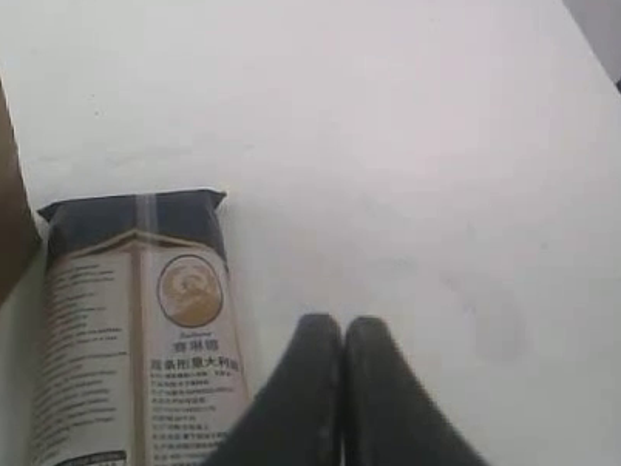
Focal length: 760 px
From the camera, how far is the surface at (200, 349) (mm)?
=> 348
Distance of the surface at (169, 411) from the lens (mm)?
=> 322
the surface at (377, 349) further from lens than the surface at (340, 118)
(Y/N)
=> N
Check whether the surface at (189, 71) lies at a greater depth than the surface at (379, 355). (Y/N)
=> Y
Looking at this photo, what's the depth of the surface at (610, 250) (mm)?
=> 427
